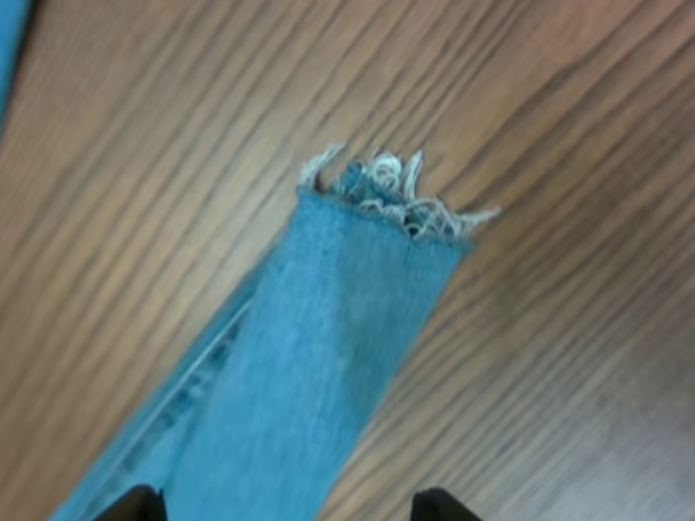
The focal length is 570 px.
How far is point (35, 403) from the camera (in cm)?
26.2
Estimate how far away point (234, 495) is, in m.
0.251
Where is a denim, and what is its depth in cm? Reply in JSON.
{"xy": [239, 439], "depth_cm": 24.6}
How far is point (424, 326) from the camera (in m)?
0.224
